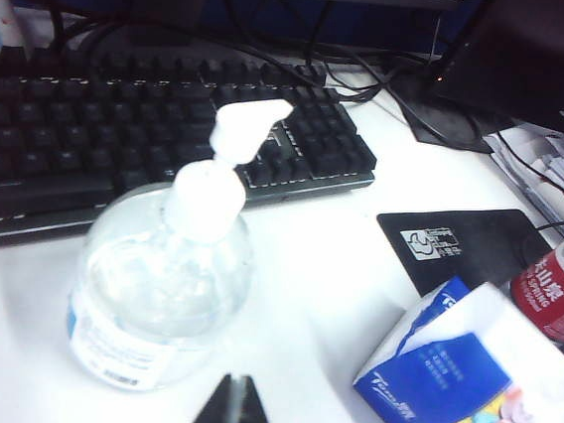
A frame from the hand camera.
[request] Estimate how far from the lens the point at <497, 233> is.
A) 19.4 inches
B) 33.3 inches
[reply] A
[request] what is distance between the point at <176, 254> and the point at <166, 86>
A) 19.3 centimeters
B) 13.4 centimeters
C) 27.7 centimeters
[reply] A
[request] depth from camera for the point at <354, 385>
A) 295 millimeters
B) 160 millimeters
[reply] A
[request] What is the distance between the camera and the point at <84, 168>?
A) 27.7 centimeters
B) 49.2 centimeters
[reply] A
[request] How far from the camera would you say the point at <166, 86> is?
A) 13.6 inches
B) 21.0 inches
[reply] A
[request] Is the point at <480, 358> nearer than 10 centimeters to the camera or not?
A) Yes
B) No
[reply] B
